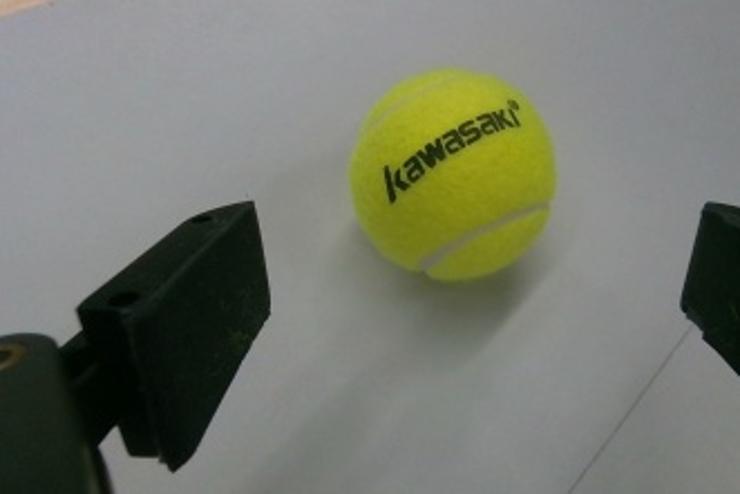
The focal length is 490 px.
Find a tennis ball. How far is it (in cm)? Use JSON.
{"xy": [452, 184], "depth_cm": 12.9}
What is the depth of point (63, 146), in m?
0.186
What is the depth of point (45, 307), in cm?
15.4
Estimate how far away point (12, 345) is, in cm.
6.1
